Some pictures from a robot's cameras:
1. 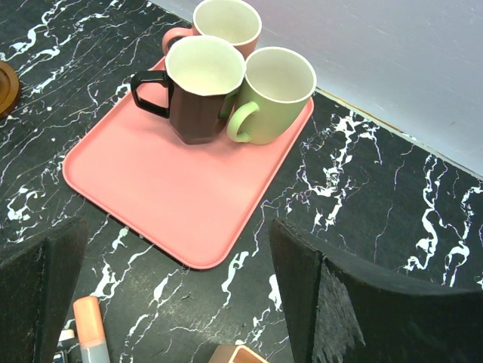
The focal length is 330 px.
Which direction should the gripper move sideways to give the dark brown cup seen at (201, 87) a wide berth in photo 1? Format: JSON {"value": "left"}
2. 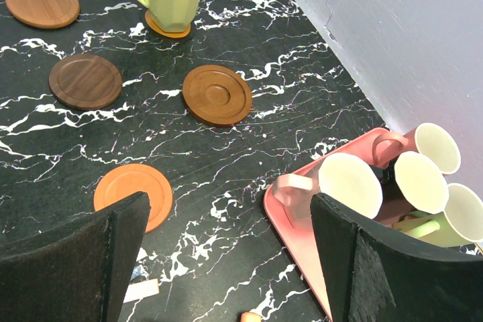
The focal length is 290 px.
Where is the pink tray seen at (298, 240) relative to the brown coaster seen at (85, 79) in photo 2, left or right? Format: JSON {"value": "right"}
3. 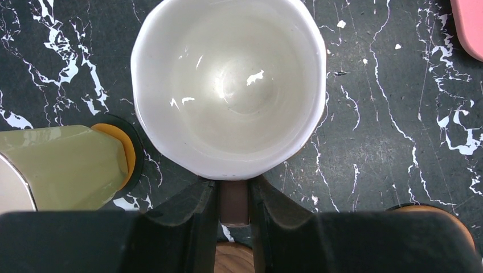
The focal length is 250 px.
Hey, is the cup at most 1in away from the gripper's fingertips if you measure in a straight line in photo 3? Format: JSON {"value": false}
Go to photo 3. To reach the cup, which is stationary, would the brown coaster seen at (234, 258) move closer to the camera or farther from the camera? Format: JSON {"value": "closer"}
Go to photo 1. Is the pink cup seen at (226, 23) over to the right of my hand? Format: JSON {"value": true}
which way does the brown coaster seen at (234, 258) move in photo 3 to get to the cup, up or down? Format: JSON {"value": "up"}
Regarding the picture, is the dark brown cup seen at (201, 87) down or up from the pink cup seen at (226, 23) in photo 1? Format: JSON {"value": "down"}
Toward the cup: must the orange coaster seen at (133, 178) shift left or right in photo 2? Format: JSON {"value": "right"}
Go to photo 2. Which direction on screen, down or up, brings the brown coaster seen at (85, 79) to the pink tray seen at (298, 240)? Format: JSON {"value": "down"}
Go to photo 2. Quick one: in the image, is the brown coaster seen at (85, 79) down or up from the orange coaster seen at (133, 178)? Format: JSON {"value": "up"}
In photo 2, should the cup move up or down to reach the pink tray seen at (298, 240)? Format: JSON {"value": "down"}
